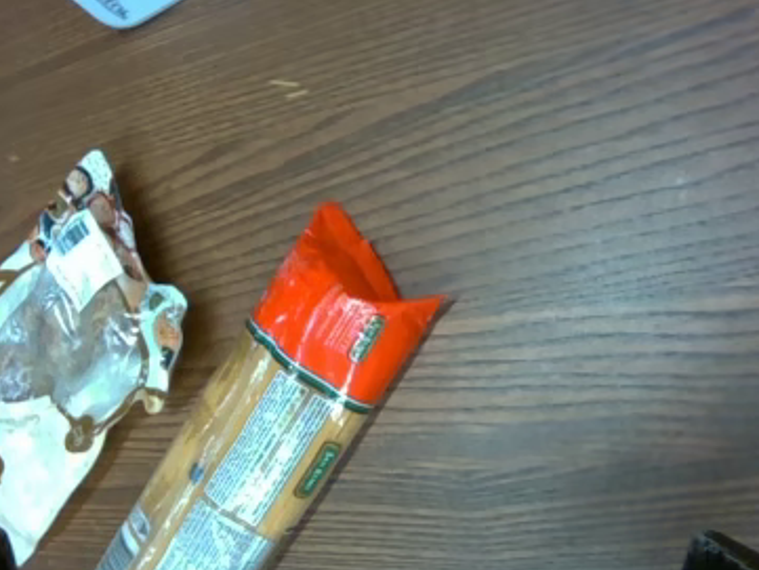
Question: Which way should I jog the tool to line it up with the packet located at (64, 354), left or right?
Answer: left

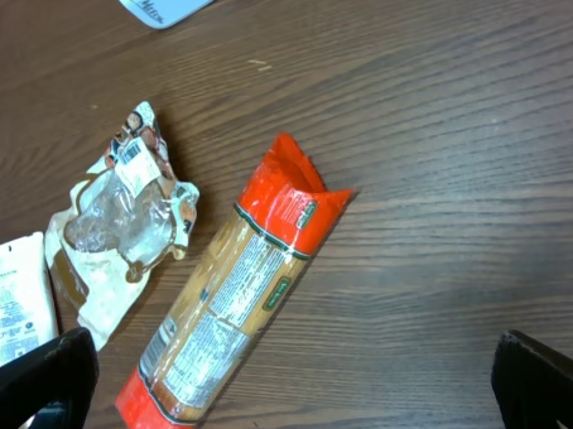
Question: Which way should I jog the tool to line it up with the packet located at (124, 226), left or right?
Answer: left

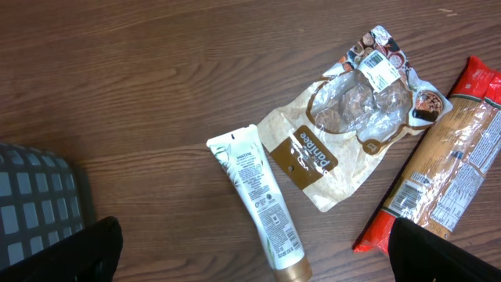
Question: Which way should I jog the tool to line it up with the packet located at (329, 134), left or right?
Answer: right

